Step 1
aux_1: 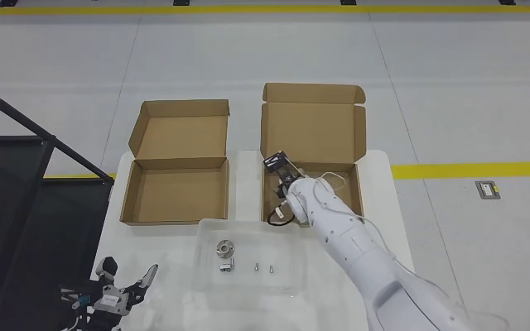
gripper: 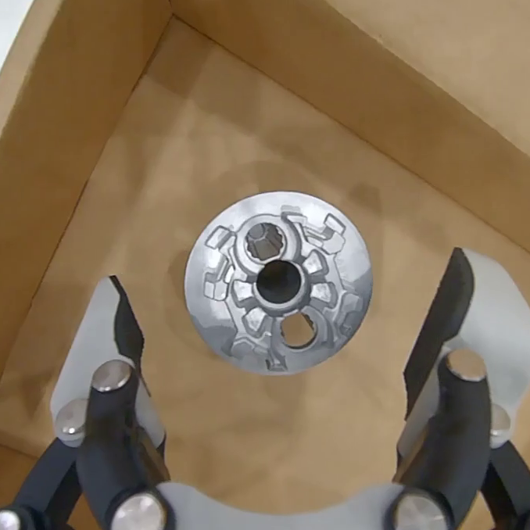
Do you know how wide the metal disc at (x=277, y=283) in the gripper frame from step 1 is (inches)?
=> 2.2 in
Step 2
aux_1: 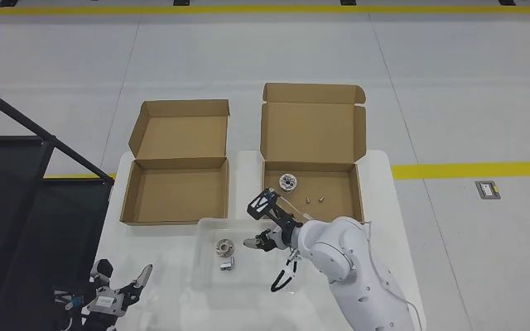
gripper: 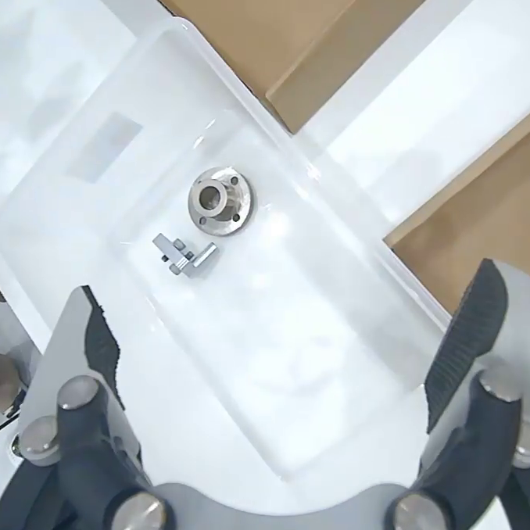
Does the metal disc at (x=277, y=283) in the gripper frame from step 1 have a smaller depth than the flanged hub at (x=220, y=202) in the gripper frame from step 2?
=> Yep
